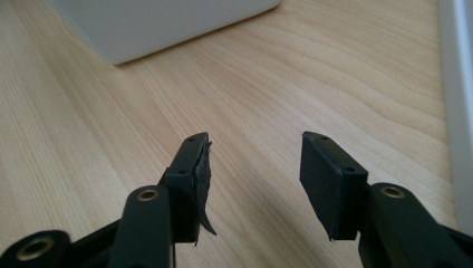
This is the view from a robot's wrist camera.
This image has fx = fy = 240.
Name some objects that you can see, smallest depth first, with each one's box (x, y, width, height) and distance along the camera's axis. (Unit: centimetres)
1. white plastic tray: [438, 0, 35, 236]; 15.8 cm
2. white plastic box: [48, 0, 232, 64]; 16.8 cm

